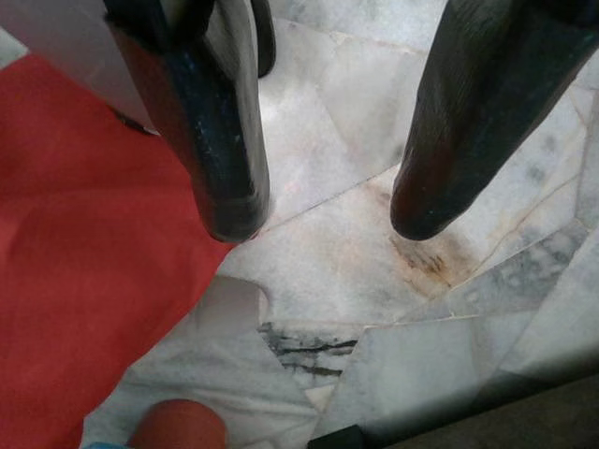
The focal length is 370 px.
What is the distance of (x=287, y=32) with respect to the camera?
1.710 ft

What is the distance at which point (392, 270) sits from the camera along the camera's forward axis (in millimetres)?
661

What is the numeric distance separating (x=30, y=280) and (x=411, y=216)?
32.4cm

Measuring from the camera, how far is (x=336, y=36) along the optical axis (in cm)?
52.2

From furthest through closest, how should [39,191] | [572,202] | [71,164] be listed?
[572,202], [71,164], [39,191]

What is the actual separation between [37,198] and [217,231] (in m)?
0.310

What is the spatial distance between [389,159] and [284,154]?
16.6 cm

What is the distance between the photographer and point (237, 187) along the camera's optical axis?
70 mm

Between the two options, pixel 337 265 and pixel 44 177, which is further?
pixel 337 265

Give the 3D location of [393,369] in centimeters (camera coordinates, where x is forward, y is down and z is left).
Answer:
(74.6, 28.6, -18.6)

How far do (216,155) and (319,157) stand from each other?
0.538 meters

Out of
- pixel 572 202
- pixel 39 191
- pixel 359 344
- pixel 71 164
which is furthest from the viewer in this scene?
pixel 359 344

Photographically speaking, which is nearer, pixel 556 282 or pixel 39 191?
pixel 39 191

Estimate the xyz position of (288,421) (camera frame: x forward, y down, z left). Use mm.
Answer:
(810, 427, 28)

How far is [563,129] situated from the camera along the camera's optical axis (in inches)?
22.45

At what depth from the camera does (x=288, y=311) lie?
697 mm

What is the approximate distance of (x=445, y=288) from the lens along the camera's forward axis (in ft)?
2.209

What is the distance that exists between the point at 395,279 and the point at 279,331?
24.2 centimetres

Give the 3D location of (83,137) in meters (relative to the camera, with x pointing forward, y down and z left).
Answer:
(0.379, -0.092, 0.224)

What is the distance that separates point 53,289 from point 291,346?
0.494 m

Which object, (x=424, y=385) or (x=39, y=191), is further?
(x=424, y=385)

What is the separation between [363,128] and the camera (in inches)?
22.44

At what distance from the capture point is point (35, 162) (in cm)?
33.1
